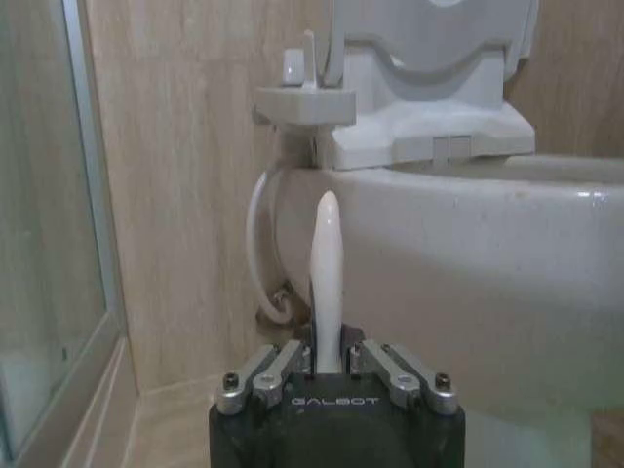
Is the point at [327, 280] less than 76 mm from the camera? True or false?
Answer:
false
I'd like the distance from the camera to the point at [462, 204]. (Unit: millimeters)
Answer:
274
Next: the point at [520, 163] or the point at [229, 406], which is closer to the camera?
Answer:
point at [229, 406]
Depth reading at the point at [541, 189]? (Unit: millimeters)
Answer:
242
